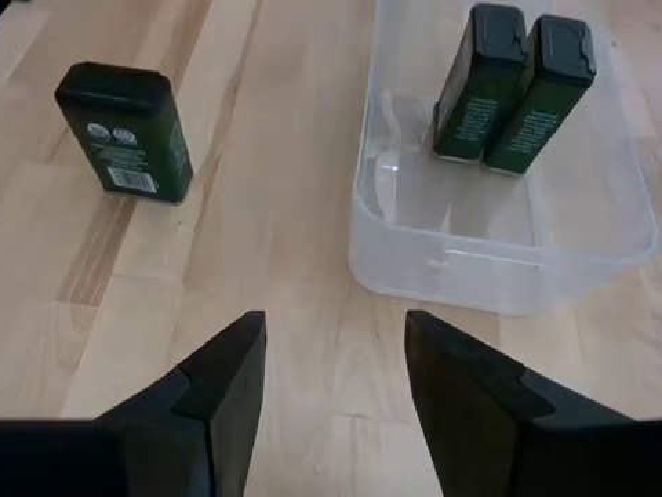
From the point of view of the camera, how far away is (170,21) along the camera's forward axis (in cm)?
38.9

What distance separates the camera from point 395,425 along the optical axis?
0.769ft

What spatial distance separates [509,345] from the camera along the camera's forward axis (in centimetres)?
26.4

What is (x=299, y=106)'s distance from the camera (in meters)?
0.347

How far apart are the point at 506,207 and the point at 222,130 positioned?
210mm

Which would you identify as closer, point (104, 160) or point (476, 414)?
point (476, 414)

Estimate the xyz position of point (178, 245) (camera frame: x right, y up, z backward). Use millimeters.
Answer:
(-97, 2, -275)

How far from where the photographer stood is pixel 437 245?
0.217 meters

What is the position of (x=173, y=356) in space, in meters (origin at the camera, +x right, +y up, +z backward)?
(-0.088, -0.060, -0.240)

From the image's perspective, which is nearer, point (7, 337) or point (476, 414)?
point (476, 414)

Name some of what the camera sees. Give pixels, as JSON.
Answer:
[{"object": "clear plastic tray", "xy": [498, 256]}]

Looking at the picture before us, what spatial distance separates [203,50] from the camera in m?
0.373

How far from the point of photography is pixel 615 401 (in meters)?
0.254

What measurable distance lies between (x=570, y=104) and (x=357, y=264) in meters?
0.155

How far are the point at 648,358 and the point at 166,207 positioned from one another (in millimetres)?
305

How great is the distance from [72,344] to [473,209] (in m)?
0.265

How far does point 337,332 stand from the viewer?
0.845 ft

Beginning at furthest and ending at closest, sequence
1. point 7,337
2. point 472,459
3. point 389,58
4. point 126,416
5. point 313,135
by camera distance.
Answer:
point 389,58
point 313,135
point 7,337
point 472,459
point 126,416
